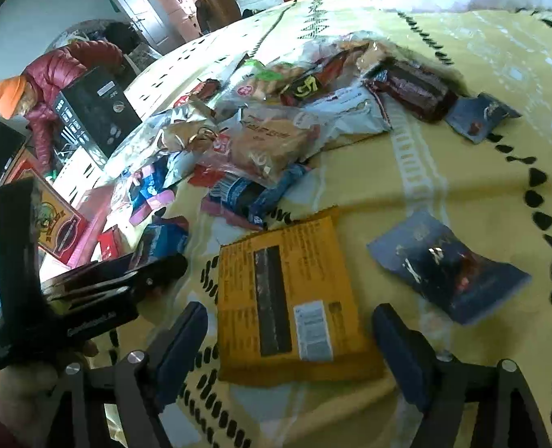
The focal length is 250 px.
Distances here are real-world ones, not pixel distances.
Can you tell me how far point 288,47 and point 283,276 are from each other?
0.456 metres

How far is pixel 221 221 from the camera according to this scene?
0.190 m

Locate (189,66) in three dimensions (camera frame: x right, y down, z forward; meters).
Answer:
(-0.258, -0.462, 0.587)

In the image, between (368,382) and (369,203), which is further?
(369,203)

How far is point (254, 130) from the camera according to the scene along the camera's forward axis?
170 millimetres

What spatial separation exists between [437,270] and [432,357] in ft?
0.167

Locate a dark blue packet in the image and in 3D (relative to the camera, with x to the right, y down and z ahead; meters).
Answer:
[450,269], at (0.084, 0.021, 0.096)

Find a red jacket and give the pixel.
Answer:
(56, 90)

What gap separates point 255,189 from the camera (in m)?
0.168

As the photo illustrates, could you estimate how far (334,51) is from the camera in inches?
8.86

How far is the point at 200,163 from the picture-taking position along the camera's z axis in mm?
186

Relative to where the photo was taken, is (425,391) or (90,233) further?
(90,233)

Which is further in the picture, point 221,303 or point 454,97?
point 454,97

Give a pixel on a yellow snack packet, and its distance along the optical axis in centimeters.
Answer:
(287, 286), 11.5 centimeters

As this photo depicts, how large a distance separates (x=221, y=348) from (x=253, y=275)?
0.042 metres

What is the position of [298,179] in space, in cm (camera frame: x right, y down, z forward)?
(1.6, -3.2, 17.6)

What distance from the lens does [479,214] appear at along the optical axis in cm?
11.0

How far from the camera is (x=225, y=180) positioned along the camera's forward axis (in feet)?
0.594

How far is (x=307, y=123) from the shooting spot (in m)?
0.176

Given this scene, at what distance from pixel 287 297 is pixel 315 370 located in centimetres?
3.6
